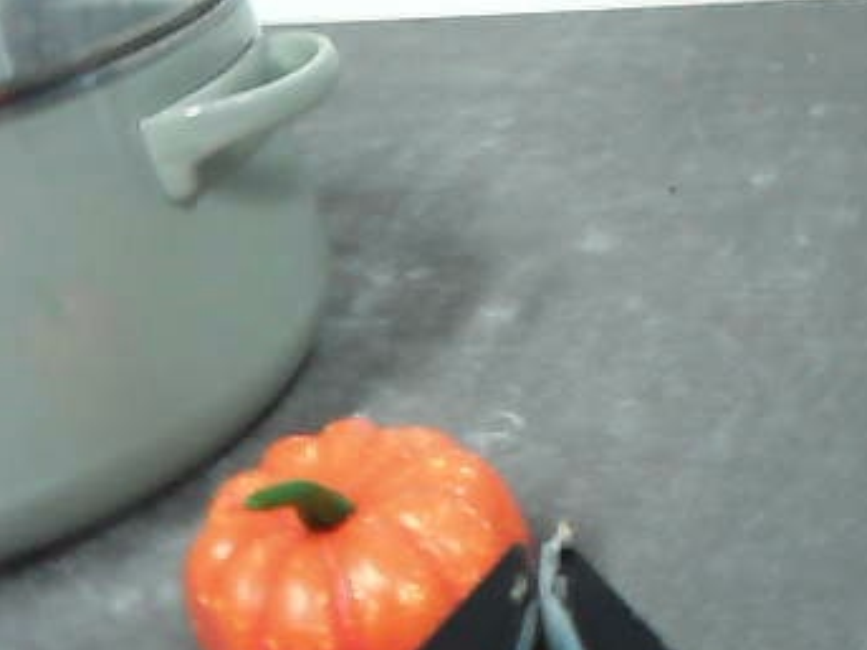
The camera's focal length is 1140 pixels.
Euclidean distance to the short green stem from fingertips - 13.7 cm
